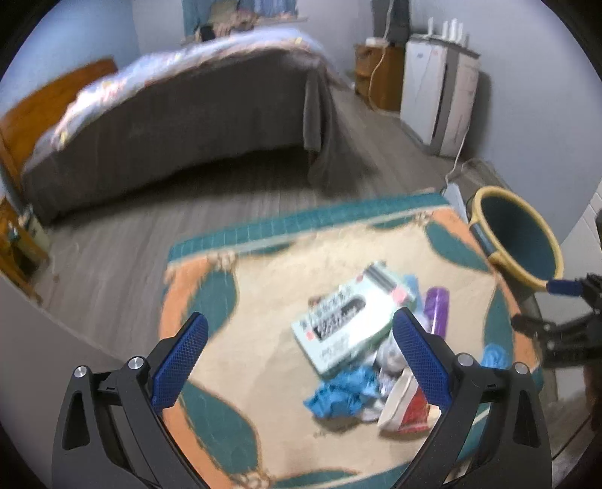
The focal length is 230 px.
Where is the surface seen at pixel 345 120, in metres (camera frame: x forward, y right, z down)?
(1.225, 0.265, -0.767)

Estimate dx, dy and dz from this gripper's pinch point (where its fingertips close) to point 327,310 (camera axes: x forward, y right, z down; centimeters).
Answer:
(11.6, 2.8, 3.2)

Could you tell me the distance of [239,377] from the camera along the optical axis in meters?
0.23

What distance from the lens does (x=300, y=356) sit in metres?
0.24

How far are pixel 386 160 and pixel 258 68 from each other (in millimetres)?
645

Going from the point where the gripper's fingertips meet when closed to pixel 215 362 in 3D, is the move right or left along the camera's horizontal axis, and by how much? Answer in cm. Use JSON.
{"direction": "left", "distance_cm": 10.1}

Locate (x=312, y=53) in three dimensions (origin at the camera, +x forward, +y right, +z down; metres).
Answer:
(0.521, 0.034, -0.596)

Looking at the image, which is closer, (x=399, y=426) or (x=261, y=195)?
(x=399, y=426)

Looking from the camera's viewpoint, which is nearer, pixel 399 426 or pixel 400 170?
pixel 399 426

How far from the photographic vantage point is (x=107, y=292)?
0.57 meters

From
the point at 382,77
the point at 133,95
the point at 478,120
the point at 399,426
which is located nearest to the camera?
the point at 399,426

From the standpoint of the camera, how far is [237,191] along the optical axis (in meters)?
0.81

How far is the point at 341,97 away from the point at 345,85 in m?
1.21

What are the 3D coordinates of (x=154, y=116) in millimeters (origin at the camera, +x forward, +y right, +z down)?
(593, -516, -462)

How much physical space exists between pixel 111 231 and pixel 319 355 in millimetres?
999

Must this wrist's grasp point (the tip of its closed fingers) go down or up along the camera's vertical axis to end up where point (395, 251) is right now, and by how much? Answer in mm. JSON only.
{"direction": "up", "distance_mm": 31}

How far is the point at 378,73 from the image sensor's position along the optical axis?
1133 millimetres

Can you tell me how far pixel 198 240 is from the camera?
13.58 inches

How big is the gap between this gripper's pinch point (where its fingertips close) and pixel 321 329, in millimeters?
115

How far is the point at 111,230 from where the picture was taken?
751mm

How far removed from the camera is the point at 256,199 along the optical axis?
77.7 cm

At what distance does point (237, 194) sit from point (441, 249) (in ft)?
2.28

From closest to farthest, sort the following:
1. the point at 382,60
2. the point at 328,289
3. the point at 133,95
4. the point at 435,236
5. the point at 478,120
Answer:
1. the point at 328,289
2. the point at 435,236
3. the point at 133,95
4. the point at 478,120
5. the point at 382,60

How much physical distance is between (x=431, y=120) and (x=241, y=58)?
85.1cm

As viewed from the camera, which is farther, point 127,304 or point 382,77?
point 382,77

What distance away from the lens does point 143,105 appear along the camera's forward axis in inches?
21.87

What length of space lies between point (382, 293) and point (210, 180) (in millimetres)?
860
